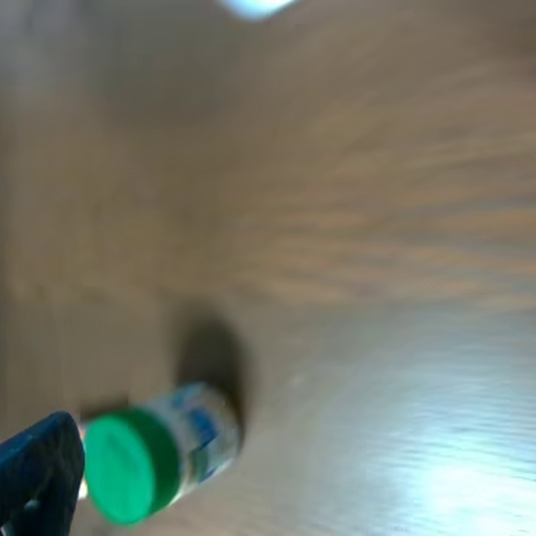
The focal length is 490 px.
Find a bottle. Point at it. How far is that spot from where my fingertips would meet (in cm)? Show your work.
Where the fingertips would meet: at (313, 443), depth ~ 9.5 cm
Bottle: at (161, 445), depth ~ 28.7 cm
Forward = object depth - fingertip depth = 28.7 - 9.5 = 19.2 cm
Right of the fingertips ~ -9.1 cm
Down from the fingertips ~ 7.2 cm
Total distance = sqrt(forward**2 + right**2 + down**2) = sqrt(19.2**2 + (-9.1)**2 + 7.2**2) = 22.4 cm
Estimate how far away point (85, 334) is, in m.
0.422
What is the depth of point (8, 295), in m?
0.478
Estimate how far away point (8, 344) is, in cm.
48.2
